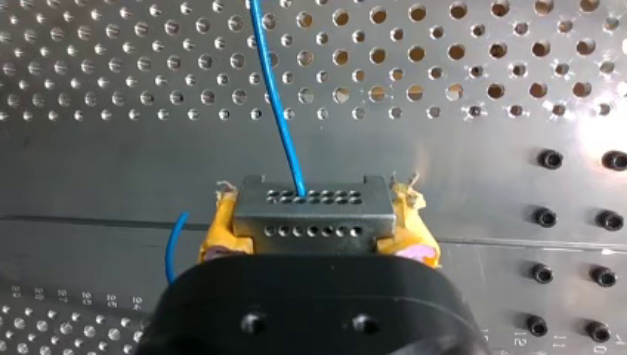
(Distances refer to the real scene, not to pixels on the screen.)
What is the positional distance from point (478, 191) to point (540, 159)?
1.36 inches

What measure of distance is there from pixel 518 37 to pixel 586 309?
0.149m

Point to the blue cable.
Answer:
(277, 96)

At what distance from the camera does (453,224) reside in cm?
24.6

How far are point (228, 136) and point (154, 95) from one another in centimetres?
5.3

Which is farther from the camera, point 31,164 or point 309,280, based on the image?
point 31,164

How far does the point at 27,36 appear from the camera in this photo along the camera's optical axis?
284mm

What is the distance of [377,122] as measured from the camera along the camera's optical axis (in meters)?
0.245

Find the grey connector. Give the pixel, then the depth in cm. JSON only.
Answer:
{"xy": [311, 212], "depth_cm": 11.9}

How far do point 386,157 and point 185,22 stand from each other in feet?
0.461

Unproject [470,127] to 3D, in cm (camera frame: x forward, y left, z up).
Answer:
(23.5, -8.4, 2.9)

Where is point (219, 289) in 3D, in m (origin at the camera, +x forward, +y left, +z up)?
(0.080, 0.017, -0.019)

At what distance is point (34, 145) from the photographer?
11.69 inches

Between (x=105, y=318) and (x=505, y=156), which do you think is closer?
(x=505, y=156)

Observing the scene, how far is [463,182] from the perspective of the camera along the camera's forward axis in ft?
0.791

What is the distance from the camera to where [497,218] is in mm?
241

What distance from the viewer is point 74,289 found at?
31.1 centimetres

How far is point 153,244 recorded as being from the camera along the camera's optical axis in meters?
0.291

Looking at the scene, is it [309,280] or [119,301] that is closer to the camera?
[309,280]
